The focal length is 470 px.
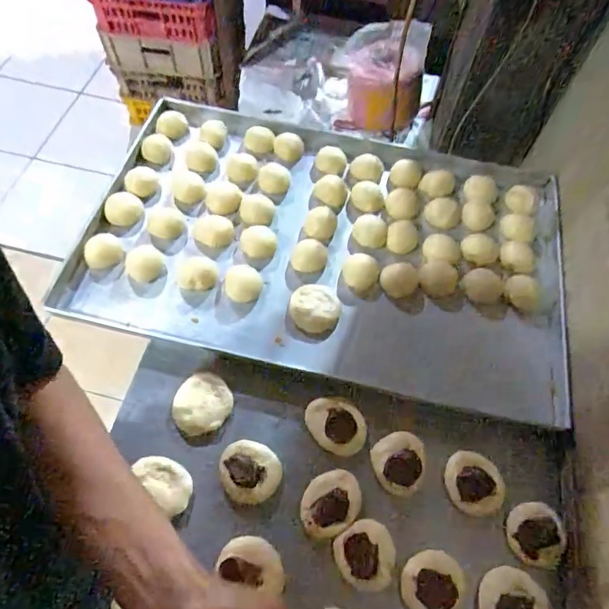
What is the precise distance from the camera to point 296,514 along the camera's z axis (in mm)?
541

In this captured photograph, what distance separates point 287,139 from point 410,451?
0.548 m

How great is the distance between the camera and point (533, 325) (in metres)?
0.666

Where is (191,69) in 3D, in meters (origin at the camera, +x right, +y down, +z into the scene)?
(-0.421, -0.876, 1.747)

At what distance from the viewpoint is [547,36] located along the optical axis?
0.784 metres

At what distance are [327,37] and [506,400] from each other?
1.648 meters

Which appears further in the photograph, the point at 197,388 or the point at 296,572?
the point at 197,388

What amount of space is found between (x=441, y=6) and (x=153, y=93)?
1196 millimetres

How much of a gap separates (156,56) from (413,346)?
5.263 feet

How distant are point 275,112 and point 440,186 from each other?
51.9 centimetres

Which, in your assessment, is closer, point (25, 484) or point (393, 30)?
point (25, 484)

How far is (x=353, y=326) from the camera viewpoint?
678 millimetres

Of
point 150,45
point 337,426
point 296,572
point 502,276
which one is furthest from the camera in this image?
point 150,45

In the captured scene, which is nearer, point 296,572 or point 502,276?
point 296,572

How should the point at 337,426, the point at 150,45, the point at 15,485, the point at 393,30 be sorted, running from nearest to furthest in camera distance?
the point at 15,485 → the point at 337,426 → the point at 393,30 → the point at 150,45

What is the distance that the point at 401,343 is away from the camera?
663 mm

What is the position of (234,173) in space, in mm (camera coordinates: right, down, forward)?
(-116, -217, 778)

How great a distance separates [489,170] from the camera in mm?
810

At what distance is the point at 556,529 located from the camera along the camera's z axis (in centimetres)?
54.7

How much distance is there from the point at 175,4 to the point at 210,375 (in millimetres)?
1405

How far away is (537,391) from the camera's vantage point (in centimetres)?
62.3

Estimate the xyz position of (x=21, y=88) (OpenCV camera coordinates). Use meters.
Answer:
(-1.338, -1.023, 2.218)

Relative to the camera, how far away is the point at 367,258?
706mm
